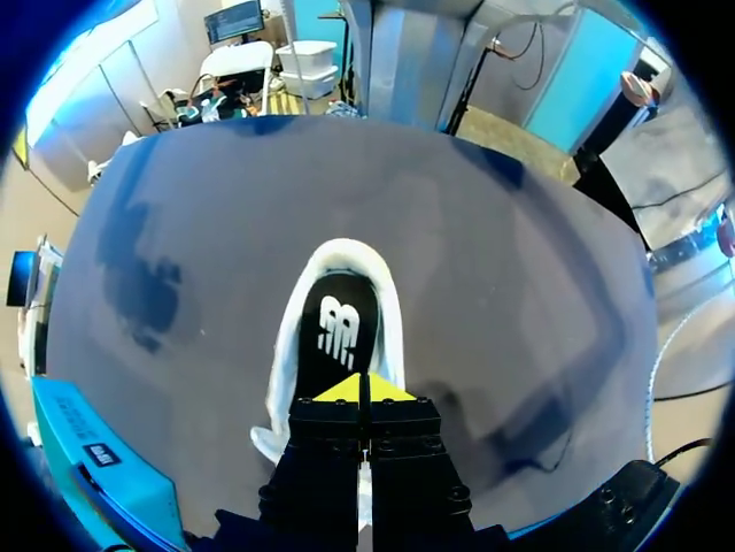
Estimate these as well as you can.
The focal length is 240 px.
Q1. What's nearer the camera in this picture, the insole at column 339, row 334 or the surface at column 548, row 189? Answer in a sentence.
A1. The insole at column 339, row 334 is closer.

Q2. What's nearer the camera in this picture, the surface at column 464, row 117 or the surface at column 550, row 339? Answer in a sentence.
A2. The surface at column 550, row 339 is closer.

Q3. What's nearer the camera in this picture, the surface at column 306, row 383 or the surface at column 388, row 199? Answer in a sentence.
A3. The surface at column 306, row 383 is closer.

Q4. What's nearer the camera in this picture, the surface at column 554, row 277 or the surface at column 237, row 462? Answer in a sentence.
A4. The surface at column 237, row 462 is closer.

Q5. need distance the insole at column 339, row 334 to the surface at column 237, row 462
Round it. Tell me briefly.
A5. About 0.21 meters apart.

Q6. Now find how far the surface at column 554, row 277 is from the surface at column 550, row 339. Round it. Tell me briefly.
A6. Estimated: 0.09 meters.

